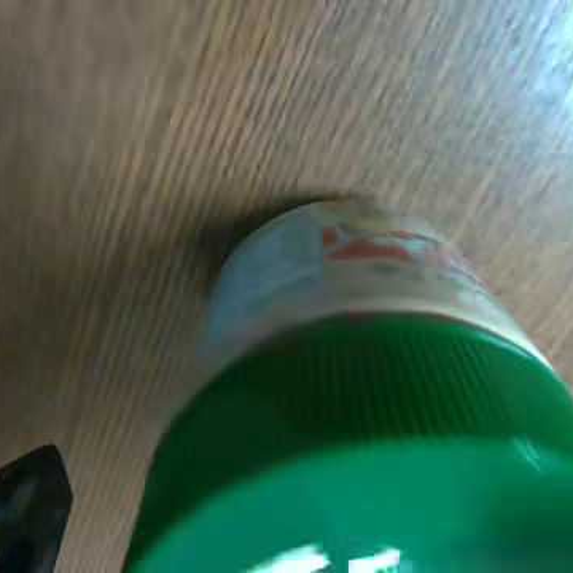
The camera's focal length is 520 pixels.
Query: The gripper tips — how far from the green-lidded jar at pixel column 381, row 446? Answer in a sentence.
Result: The straight-line distance between the gripper tips and the green-lidded jar at pixel column 381, row 446 is 2.0 in.
